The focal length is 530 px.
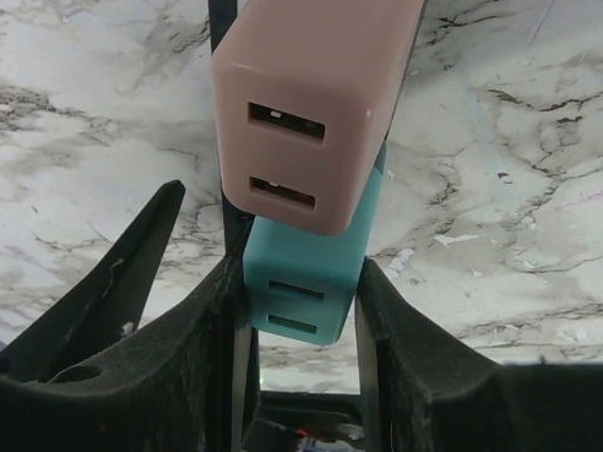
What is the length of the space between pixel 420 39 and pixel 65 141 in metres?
0.162

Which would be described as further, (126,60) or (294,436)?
(294,436)

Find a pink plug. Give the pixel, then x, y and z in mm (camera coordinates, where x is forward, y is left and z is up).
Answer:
[319,80], at (81, -3, 23)

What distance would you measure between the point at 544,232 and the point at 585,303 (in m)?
0.054

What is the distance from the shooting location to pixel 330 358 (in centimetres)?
35.5

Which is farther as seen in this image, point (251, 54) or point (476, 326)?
point (476, 326)

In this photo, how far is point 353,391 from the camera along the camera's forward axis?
396 mm

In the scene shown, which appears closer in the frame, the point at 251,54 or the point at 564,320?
the point at 251,54

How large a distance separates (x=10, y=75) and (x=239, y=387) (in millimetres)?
158

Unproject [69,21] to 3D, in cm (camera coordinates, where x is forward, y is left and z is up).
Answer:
(17.7, 7.8, 6.9)

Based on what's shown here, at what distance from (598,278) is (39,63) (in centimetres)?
23.5

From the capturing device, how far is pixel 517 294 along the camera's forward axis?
0.239 m

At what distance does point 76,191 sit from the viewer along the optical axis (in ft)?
0.871

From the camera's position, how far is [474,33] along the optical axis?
142mm

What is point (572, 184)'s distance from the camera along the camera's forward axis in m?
0.177

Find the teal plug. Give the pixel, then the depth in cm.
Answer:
(308, 293), 13.1 cm

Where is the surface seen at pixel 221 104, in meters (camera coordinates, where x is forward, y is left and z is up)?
(0.091, 0.014, 0.021)

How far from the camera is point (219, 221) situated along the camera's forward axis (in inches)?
9.99

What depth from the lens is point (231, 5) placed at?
0.395 ft
